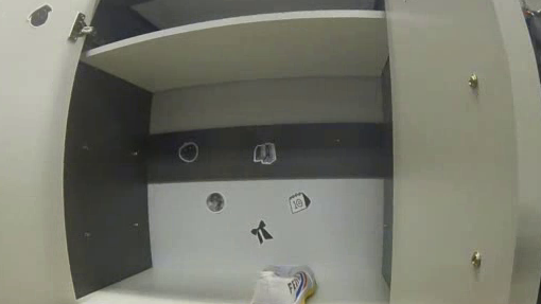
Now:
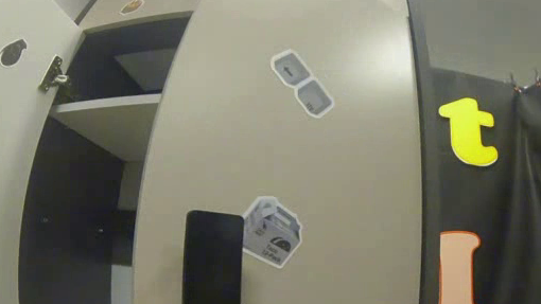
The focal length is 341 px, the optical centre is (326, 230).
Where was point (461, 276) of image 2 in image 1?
hidden
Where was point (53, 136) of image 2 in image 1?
[85, 77]
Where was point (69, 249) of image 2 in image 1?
[108, 173]
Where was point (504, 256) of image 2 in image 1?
hidden
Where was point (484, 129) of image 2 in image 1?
hidden
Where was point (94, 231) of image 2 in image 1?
[130, 154]
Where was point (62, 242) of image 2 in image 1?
[101, 167]
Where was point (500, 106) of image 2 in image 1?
hidden
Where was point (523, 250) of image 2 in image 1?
out of view
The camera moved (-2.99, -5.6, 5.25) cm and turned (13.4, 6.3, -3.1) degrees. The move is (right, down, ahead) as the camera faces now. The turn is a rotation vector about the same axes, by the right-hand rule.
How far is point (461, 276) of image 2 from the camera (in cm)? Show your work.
In image 1: hidden, so can't triangulate
Estimated depth: about 91.1 cm
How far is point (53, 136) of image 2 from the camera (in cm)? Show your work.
In image 1: (85, 77)
Lens distortion: too large to triangulate
Estimated depth: about 35.2 cm
